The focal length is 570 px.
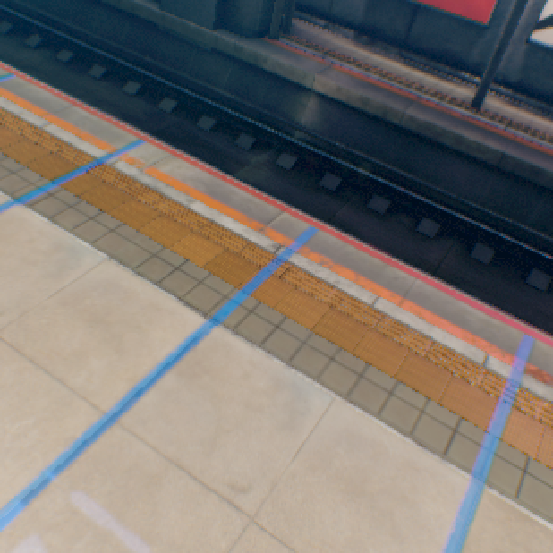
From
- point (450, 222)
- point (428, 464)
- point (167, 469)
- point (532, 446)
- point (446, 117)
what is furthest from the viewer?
point (446, 117)

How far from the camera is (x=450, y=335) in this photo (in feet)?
22.0

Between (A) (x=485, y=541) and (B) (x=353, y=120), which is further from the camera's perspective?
(B) (x=353, y=120)

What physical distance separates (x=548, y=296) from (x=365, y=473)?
19.9ft

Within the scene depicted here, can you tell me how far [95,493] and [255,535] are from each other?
131 cm

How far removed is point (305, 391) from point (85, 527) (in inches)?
91.7

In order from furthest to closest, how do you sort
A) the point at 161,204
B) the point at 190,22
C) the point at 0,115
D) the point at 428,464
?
the point at 190,22
the point at 0,115
the point at 161,204
the point at 428,464

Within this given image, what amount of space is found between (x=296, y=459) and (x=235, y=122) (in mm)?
8381

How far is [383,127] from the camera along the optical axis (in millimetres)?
11614

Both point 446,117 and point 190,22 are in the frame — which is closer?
point 446,117

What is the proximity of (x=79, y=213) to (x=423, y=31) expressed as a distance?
31.0 ft

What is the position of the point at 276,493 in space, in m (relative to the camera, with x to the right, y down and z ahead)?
(-0.01, 1.81, 4.81)

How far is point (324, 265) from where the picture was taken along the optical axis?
723 centimetres

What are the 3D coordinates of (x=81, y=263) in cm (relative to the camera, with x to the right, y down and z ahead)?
(-222, -14, 638)

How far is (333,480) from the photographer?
16.4ft

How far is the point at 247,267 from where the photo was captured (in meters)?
6.90

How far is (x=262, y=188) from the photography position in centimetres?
1052

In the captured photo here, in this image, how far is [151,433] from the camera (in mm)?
4988

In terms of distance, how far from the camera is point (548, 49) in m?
11.3

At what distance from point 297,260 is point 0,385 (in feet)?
12.0

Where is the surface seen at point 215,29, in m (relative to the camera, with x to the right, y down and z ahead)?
(-1.37, -5.47, 12.59)

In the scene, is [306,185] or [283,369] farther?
[306,185]

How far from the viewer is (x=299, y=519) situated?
468 centimetres
